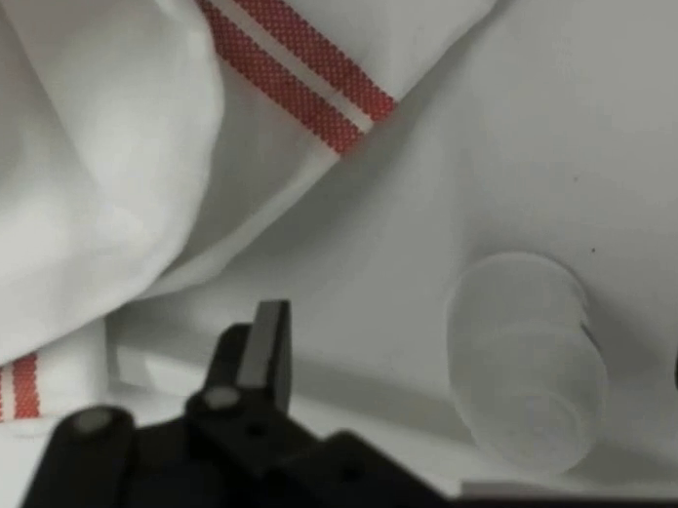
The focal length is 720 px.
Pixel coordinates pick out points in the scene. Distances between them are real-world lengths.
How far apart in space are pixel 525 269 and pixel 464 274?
0.021 metres

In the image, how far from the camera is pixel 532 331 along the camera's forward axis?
0.581 ft

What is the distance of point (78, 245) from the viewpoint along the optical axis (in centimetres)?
21.0

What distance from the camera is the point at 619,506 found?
9.6 cm

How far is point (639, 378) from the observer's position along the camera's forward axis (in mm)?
230

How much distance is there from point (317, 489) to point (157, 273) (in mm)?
111

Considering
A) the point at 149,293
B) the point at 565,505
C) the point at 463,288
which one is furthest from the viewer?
the point at 463,288

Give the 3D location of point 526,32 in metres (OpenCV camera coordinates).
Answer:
(0.055, -0.065, 0.210)

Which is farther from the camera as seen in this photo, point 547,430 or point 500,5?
point 500,5

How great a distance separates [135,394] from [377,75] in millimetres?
152

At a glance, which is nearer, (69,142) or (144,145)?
(144,145)

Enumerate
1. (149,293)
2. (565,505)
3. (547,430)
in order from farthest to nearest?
(149,293), (547,430), (565,505)

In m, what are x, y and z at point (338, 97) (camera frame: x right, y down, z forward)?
(0.000, -0.046, 0.209)

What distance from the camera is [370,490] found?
0.089 m

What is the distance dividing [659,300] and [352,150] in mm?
107

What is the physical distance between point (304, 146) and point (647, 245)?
0.109m

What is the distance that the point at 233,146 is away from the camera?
20.1 centimetres

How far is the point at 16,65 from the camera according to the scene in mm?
198

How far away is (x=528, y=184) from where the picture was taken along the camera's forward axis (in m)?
0.221

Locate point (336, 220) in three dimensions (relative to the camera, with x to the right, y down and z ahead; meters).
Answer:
(-0.001, -0.011, 0.237)

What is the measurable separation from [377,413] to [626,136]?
0.381ft

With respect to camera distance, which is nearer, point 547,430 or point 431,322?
point 547,430

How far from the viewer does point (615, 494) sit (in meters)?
0.230
